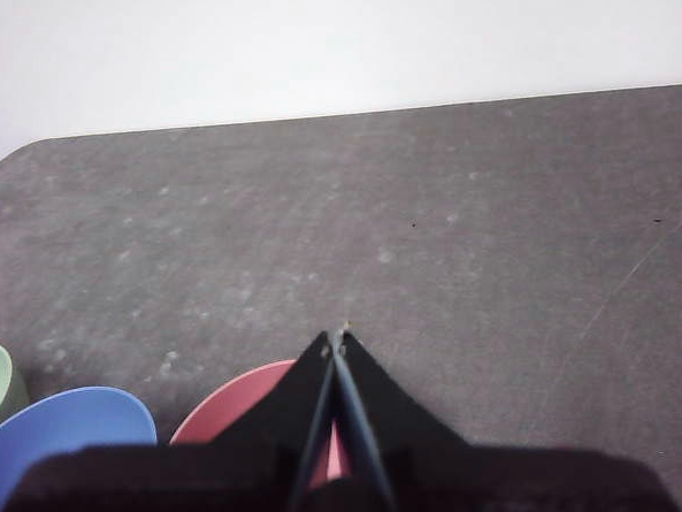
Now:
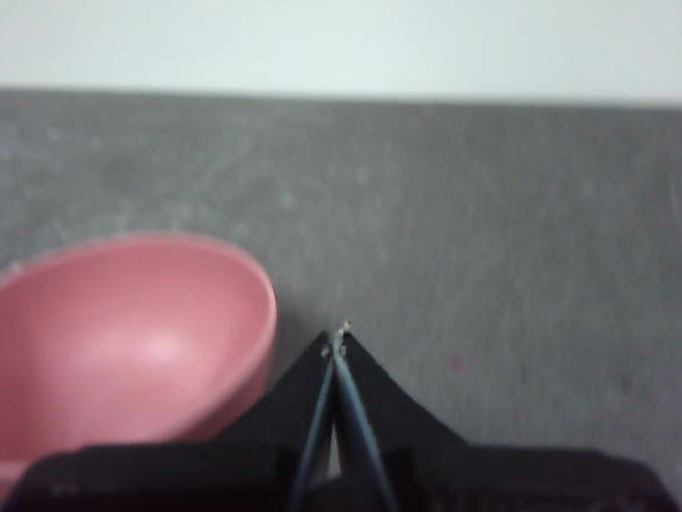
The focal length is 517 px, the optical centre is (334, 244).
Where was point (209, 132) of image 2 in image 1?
[300, 177]
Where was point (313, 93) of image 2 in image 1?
[390, 111]
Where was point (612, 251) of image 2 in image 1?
out of view
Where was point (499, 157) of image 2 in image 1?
[591, 181]
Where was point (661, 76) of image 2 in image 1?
out of view
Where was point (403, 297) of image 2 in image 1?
[509, 373]
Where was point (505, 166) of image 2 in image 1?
[598, 194]
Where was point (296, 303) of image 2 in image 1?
[411, 383]
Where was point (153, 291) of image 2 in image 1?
hidden
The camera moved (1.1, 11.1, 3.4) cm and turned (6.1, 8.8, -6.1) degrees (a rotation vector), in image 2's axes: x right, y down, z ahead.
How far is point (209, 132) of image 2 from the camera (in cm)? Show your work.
Same point in image 1: (300, 177)
Lens distortion: small
Without the rotation = (300, 177) rotated by (-6.1, -8.8, 6.1) degrees = (224, 224)
Disparity in y = 224 − 132 = 92 px
Pixels from centre = 224 − 244 = -20 px
Depth = (focal length × move down − pixels from centre × move ahead) / disparity = (517 × 11.1 − (-20) × 3.4) / 92 = (5738.7 − (-68)) / 92 = 5806.7 / 92 = 63.1 cm
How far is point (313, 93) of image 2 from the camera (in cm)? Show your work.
Same point in image 1: (390, 111)
Lens distortion: small
Without the rotation = (390, 111) rotated by (-6.1, -8.8, 6.1) degrees = (321, 171)
Disparity in y = 171 − 93 = 78 px
Pixels from centre = 171 − 244 = -73 px
Depth = (focal length × move down − pixels from centre × move ahead) / disparity = (517 × 11.1 − (-73) × 3.4) / 78 = (5738.7 − (-248.2)) / 78 = 5986.9 / 78 = 76.8 cm
